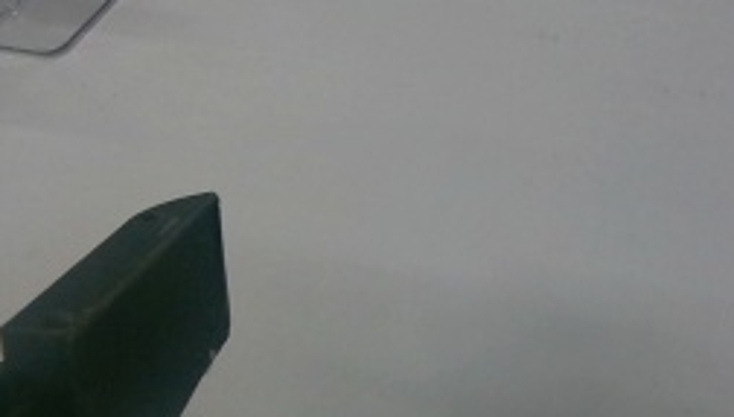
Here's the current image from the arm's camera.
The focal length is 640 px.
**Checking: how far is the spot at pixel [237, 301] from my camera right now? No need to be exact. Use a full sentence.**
The z-distance from the camera to the spot at pixel [237, 301] is 18 cm.

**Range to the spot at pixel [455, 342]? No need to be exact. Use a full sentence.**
Judging by eye, the spot at pixel [455, 342] is 17 cm from the camera.

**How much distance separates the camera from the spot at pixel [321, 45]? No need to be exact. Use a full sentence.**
The range from the camera to the spot at pixel [321, 45] is 25 cm.

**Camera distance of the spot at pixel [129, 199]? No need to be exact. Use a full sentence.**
The photo places the spot at pixel [129, 199] at a depth of 21 cm.

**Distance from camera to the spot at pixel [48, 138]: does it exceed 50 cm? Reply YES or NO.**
NO.

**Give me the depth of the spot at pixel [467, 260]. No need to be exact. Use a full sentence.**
The camera sees the spot at pixel [467, 260] at a depth of 18 cm.

